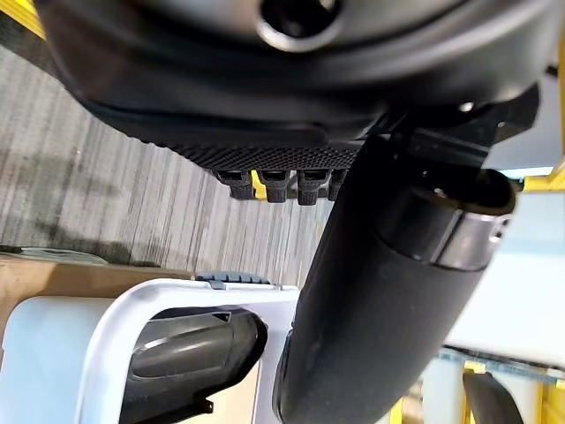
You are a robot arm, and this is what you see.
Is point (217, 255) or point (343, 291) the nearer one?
point (343, 291)
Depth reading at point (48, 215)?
0.548 m
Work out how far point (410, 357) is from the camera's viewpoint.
0.071 m
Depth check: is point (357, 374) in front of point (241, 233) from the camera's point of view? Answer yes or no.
yes
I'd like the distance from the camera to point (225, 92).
0.052 m
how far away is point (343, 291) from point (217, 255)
0.988 m
